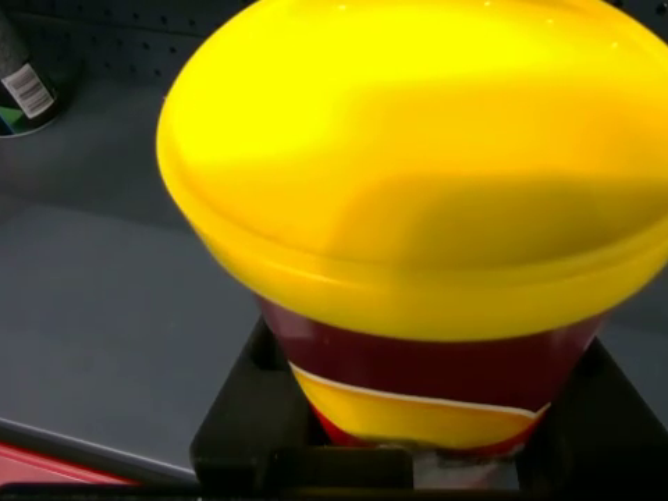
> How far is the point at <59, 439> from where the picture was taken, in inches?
9.4 inches
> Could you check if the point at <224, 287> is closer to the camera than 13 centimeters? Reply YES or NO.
NO
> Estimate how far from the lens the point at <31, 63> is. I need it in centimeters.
36.7 centimeters
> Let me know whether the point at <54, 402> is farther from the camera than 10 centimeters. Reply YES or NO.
YES
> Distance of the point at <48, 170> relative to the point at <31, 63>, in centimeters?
8.2 centimeters
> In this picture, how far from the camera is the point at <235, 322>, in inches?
10.9 inches
